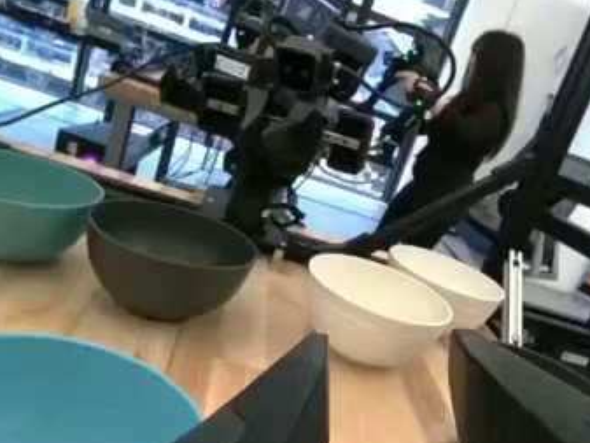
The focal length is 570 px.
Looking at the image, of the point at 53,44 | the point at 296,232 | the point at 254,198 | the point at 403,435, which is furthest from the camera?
the point at 53,44

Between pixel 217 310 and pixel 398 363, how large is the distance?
0.18 meters

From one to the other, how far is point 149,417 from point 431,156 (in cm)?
236.0

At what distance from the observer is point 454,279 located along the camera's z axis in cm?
72.2

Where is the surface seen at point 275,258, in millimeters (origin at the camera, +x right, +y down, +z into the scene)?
(-24, 50, 754)

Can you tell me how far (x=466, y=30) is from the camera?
15.651ft

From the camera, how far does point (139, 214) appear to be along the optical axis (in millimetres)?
556

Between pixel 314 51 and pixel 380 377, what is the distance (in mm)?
330

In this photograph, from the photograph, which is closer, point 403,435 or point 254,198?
point 403,435

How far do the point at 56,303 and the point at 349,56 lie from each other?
40.0cm

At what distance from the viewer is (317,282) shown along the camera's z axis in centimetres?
52.6

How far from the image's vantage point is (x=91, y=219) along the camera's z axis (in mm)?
486

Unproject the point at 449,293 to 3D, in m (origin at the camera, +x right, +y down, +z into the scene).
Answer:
(0.172, 0.080, 0.619)

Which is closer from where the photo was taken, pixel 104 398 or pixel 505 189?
pixel 104 398

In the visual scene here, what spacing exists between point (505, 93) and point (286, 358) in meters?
2.58

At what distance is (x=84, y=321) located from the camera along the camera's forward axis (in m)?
0.47

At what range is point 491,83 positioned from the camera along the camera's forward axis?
8.002 feet

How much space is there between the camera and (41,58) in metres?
4.80

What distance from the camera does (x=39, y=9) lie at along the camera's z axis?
14.701 feet

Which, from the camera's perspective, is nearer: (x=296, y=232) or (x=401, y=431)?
(x=401, y=431)

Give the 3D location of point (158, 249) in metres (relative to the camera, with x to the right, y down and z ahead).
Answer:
(-0.130, 0.028, 0.556)

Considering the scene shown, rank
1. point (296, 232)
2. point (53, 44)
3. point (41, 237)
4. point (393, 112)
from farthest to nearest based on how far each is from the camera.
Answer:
point (53, 44) > point (393, 112) > point (296, 232) > point (41, 237)

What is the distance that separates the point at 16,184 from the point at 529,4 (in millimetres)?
5045
